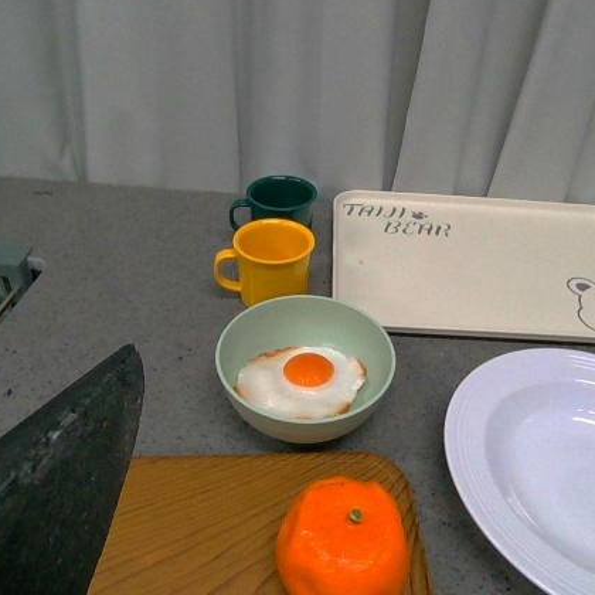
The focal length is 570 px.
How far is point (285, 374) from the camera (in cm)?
44.2
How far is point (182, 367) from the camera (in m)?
0.480
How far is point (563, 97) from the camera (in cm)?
64.9
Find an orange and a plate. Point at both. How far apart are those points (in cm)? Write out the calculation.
Orange: at (340, 544), depth ≈ 28.7 cm
Plate: at (539, 454), depth ≈ 41.9 cm
Gap in the image plane ≈ 15.2 cm
Depth gap = 41.9 − 28.7 = 13.2 cm
Total distance = √(gap in the image plane² + depth gap²) = √(15.2² + 13.2²) = 20.1 cm
